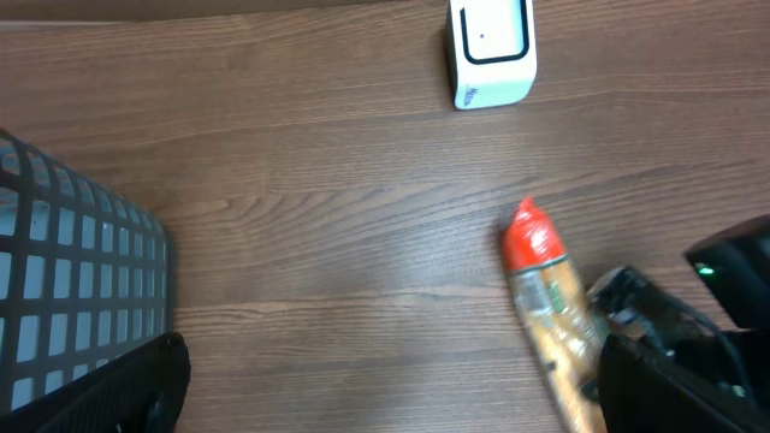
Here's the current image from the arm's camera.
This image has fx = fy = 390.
tool-frame up/down offset to the small white box scanner: Up: 75 mm
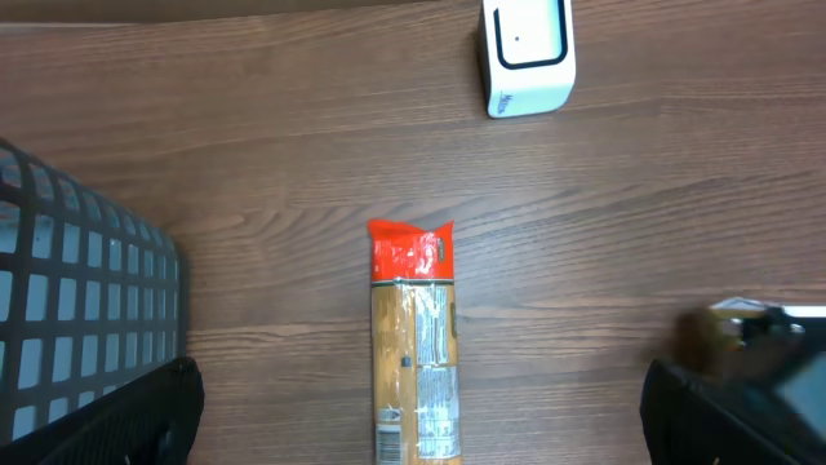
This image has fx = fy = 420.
tool-frame up/down offset to the small white box scanner: Up: 75 mm
